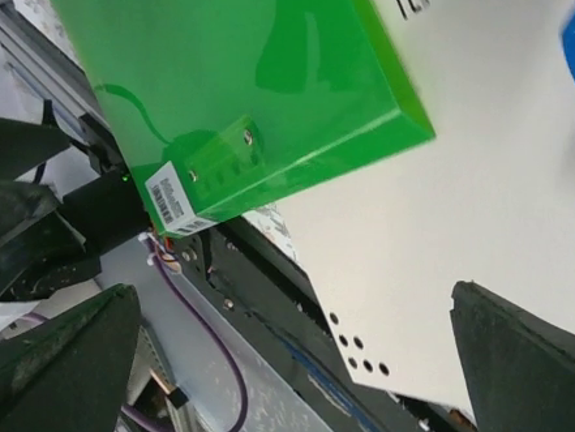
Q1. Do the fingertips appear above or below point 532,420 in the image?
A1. Above

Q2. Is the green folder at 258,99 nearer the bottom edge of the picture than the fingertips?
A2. No

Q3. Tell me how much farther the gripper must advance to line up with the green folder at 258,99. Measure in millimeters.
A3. 145 mm

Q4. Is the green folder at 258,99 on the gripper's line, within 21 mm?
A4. No

